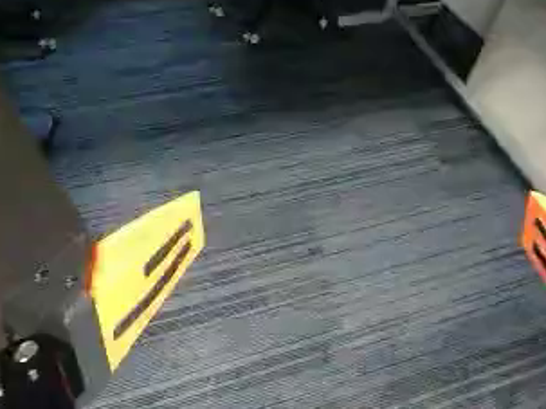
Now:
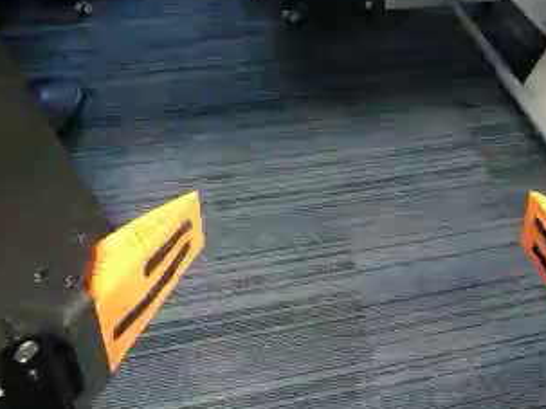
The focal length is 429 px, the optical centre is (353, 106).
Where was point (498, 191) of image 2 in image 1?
[448, 176]
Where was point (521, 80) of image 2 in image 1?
[463, 78]
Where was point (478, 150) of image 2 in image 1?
[429, 143]
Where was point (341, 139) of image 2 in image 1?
[304, 143]
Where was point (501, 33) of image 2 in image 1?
[444, 40]
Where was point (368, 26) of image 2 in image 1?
[323, 42]
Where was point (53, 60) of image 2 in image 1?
[22, 93]
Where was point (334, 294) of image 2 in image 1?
[305, 276]
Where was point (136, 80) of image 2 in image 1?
[105, 105]
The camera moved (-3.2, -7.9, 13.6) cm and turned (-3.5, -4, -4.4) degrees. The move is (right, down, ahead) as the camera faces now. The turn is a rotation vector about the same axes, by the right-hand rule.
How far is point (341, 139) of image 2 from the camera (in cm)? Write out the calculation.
In image 1: (304, 143)
Lens distortion: small
Without the rotation = (304, 143) rotated by (3.5, 4, 4.4) degrees = (333, 114)
Parallax in y = 114 - 139 = -25 px
Pixels from centre = 114 - 106 = 8 px
Depth = (focal length × move down - pixels from centre × move ahead) / parallax = (429 × (-7.9) - 8 × 13.6) / (-25) = (-3389.1 - 108.8) / (-25) = -3497.9 / (-25) = 139.9 cm
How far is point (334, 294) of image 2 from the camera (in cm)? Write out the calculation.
In image 1: (305, 276)
Lens distortion: small
Without the rotation = (305, 276) rotated by (3.5, 4, 4.4) degrees = (324, 243)
Parallax in y = 243 - 294 = -51 px
Pixels from centre = 243 - 106 = 137 px
Depth = (focal length × move down - pixels from centre × move ahead) / parallax = (429 × (-7.9) - 137 × 13.6) / (-51) = (-3389.1 - 1863.2) / (-51) = -5252.3 / (-51) = 103.0 cm
